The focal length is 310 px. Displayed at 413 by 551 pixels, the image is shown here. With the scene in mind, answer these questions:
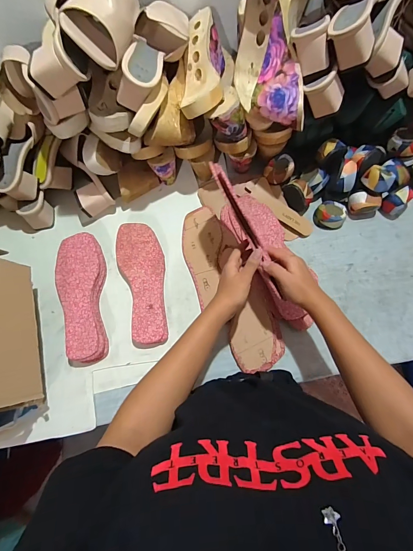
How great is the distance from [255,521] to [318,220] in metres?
0.562

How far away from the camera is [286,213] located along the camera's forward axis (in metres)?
0.656

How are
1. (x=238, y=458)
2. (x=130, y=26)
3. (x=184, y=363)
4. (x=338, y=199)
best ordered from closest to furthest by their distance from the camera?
(x=238, y=458) → (x=184, y=363) → (x=130, y=26) → (x=338, y=199)

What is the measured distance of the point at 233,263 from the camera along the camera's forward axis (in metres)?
0.488

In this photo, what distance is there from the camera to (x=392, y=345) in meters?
0.572

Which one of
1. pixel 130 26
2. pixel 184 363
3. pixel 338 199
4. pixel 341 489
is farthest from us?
pixel 338 199

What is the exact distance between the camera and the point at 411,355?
56.4cm

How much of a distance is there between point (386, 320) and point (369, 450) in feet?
1.447

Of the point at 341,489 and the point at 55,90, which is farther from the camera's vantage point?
the point at 55,90

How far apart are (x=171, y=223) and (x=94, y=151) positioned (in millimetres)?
198

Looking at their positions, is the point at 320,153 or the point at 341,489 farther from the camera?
the point at 320,153

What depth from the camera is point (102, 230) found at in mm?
651

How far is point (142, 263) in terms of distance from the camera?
603 mm

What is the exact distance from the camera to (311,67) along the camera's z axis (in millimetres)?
485

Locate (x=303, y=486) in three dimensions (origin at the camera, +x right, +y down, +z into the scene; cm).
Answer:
(6.2, 13.6, 19.5)

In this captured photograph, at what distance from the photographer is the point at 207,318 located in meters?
0.432

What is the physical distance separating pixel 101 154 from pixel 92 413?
0.459 metres

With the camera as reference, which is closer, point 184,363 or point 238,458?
point 238,458

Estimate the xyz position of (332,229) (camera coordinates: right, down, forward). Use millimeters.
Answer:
(267, -97, 647)

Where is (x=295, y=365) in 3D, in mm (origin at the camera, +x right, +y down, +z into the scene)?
(162, 164, 554)

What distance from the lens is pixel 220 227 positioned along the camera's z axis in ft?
2.055

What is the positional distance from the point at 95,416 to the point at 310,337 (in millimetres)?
415

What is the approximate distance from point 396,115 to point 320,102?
191 mm
